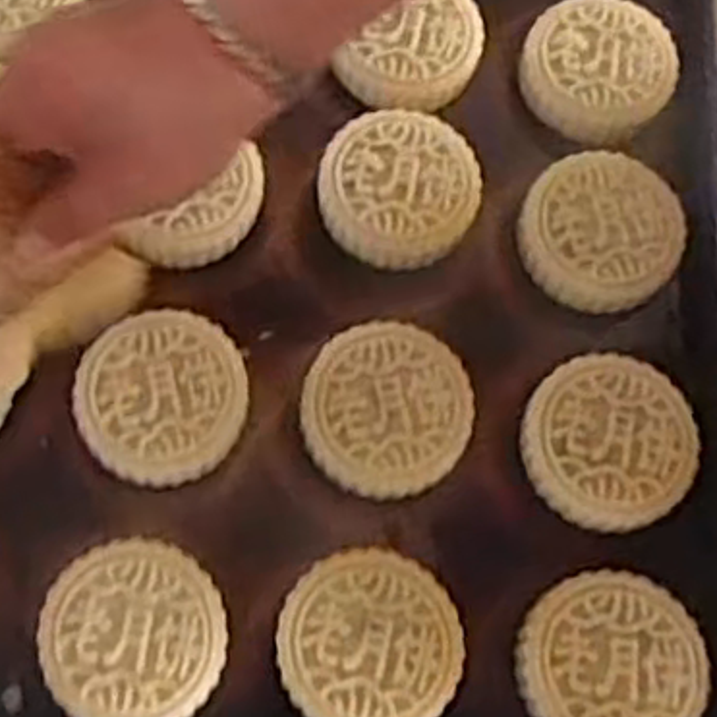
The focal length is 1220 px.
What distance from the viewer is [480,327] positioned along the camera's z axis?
0.55m

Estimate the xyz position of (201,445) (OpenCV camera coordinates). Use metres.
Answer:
(-0.065, 0.035, 0.503)

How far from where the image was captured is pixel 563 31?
0.58m

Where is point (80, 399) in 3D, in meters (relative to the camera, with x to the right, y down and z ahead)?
(-0.117, 0.017, 0.507)

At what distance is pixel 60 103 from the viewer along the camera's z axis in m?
0.39

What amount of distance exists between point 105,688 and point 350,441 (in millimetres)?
136

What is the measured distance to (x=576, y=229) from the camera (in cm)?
54.7

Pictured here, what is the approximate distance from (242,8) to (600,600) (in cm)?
27.3

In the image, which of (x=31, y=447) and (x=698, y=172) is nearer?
(x=31, y=447)

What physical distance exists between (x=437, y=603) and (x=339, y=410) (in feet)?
0.28

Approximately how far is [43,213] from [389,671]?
21.9 centimetres

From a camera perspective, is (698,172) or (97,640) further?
(698,172)

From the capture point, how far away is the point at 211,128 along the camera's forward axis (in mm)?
413

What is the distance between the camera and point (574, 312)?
1.820 ft

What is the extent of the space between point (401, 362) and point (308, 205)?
0.294 ft

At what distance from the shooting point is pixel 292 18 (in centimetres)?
38.5

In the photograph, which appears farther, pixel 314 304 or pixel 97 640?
pixel 314 304

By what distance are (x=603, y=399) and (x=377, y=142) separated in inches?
5.94

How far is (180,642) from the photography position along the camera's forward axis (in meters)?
0.48

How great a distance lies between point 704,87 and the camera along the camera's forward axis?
57.7cm

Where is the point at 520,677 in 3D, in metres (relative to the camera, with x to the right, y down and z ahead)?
(0.063, 0.124, 0.499)
